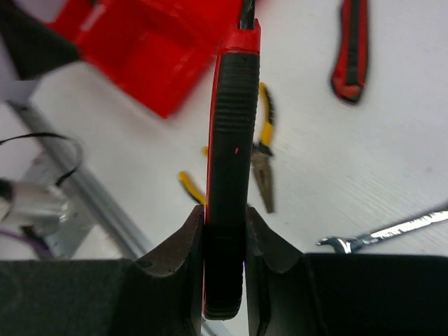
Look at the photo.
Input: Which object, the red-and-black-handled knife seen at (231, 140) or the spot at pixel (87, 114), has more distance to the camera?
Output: The spot at pixel (87, 114)
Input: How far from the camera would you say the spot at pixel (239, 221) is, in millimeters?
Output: 113 millimeters
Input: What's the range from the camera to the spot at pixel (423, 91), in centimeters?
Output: 28.0 centimeters
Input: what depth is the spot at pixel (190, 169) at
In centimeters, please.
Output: 36.9 centimeters
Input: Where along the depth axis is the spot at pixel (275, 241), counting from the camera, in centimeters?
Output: 9.3 centimeters
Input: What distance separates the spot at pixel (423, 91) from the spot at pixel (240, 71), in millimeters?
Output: 273 millimeters
